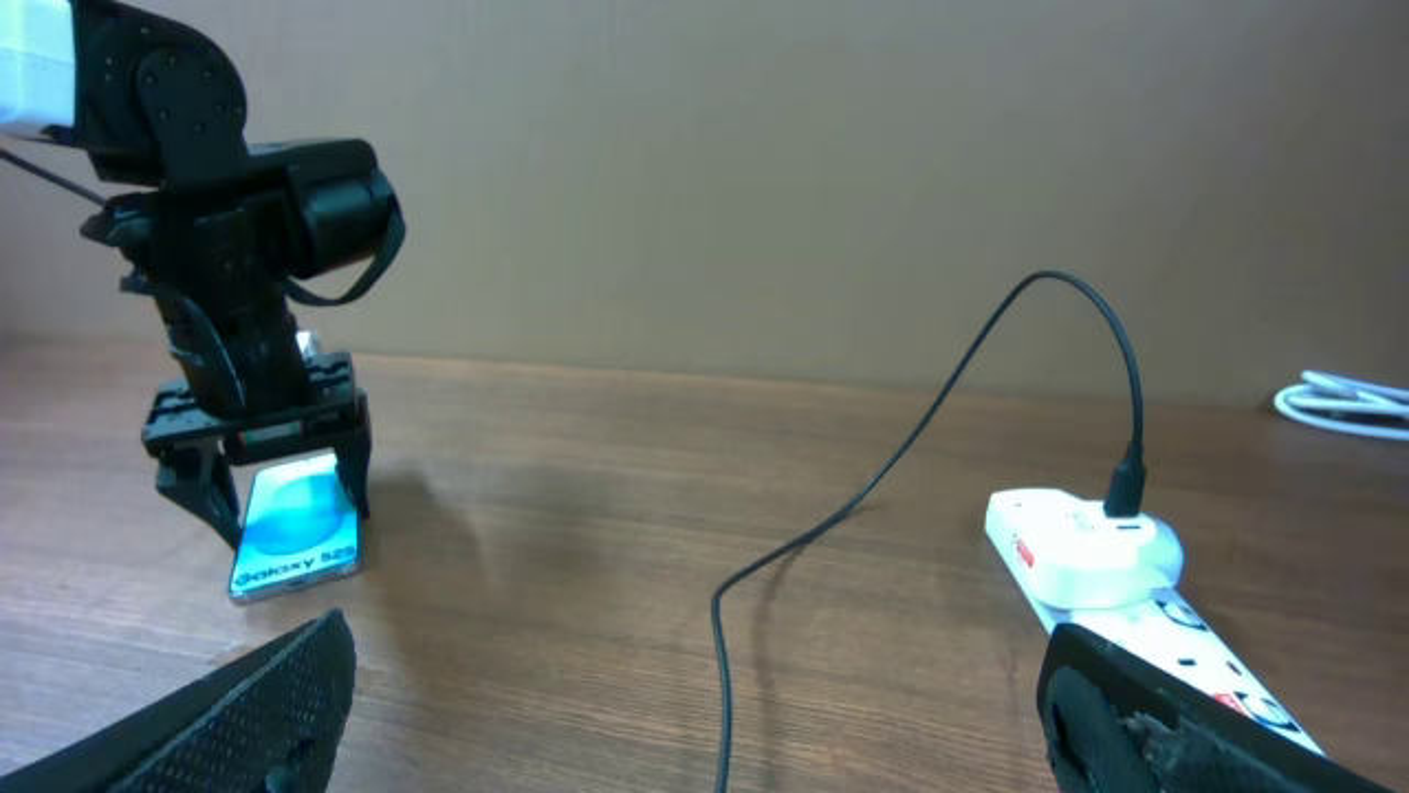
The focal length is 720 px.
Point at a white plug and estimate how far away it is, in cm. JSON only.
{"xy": [1088, 560], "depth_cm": 31.6}
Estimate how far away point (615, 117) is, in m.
0.570
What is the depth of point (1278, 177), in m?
0.488
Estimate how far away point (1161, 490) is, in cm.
45.7
